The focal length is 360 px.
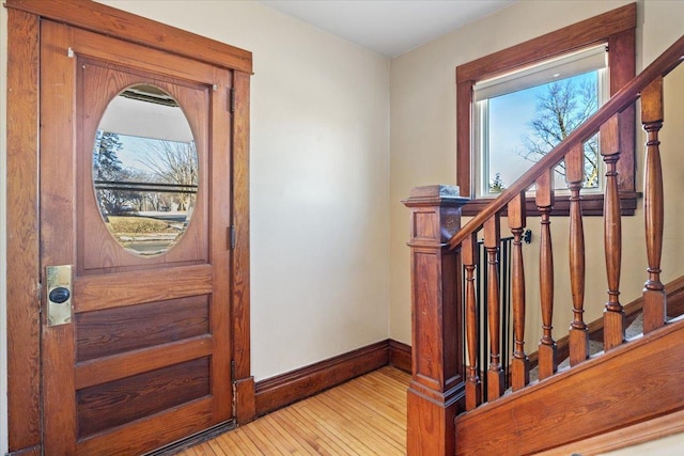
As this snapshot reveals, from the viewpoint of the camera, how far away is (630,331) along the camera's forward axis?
1.56m

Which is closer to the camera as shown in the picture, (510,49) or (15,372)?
(15,372)

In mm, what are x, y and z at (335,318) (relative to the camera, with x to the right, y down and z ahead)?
(-54, 704, 2775)

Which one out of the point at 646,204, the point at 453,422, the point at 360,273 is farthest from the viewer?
the point at 360,273

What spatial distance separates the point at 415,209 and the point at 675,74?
1.49 metres

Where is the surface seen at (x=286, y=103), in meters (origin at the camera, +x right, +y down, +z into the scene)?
(-0.38, -0.86, 2.45)

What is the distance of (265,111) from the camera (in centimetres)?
234

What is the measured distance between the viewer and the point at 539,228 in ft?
7.48

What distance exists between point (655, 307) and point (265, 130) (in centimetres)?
211

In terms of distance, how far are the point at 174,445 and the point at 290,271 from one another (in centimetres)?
118

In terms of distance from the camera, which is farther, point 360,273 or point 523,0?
point 360,273

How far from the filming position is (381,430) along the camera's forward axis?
7.02ft

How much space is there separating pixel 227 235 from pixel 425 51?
2.11 metres

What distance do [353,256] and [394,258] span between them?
44 cm

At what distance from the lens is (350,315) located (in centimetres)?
288

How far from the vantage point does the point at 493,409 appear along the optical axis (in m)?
1.40

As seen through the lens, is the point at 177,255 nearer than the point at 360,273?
Yes

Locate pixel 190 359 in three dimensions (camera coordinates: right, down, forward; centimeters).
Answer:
(-87, 75, 205)

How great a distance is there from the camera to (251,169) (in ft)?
7.48

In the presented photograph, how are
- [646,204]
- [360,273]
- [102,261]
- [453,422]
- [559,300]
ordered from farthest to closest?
[360,273] → [559,300] → [102,261] → [453,422] → [646,204]

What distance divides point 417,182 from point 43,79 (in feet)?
7.82

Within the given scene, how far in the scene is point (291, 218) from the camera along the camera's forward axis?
2492 millimetres

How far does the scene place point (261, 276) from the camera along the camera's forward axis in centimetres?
235
